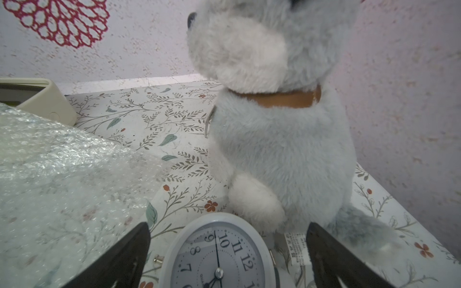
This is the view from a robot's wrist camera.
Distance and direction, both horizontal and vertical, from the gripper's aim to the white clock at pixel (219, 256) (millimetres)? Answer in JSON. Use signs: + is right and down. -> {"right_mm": -8, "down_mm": 46}
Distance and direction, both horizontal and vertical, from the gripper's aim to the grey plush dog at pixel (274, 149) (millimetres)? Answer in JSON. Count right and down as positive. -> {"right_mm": 34, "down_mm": -29}
